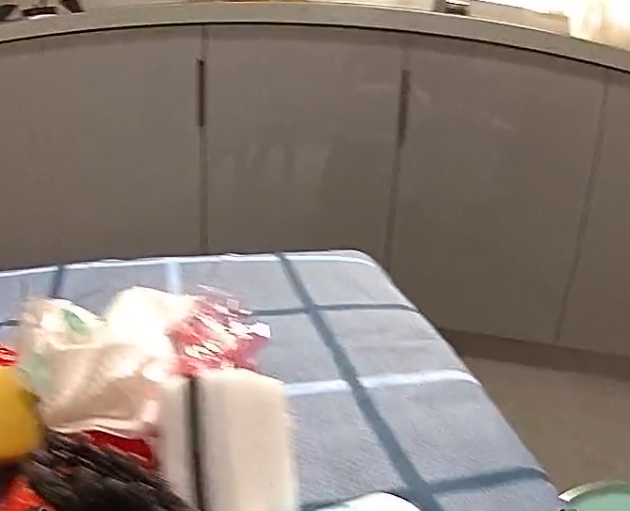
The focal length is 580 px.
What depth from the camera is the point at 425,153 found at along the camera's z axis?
1.196 m

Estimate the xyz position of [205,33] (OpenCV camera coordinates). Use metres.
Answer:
(-0.230, -0.488, 1.185)

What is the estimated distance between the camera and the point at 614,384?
1275 millimetres

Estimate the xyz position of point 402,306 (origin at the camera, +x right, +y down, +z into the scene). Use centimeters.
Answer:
(7.4, 4.2, 48.5)

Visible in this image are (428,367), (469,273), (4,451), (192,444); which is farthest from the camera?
(469,273)

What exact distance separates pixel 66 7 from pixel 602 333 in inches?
67.81

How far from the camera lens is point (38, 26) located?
4.030ft

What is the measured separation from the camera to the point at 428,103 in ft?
3.800

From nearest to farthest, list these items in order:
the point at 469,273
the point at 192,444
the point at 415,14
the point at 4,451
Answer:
the point at 192,444, the point at 4,451, the point at 415,14, the point at 469,273

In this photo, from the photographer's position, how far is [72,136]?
1.325 meters

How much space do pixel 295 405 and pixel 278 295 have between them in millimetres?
151

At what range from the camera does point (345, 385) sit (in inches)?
14.48

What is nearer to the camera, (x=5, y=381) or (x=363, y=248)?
(x=5, y=381)

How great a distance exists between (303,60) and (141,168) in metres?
0.455

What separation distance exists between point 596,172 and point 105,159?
3.643 ft

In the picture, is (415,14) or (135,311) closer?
(135,311)

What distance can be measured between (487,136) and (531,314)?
423 mm

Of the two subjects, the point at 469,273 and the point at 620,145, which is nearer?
the point at 620,145

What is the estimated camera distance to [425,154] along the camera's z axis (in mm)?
1196

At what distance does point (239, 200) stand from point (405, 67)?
0.471 metres

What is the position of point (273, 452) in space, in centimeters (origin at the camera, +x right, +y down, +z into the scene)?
(-1.5, 7.3, 20.7)

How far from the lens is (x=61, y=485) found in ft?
0.428

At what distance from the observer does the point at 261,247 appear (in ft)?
4.404
